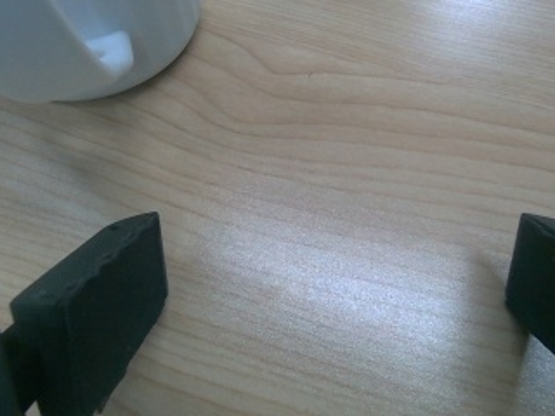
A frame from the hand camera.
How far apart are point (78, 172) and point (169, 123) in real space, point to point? 3.2 cm
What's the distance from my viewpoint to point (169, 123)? 12.8 cm
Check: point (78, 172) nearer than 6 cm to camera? no
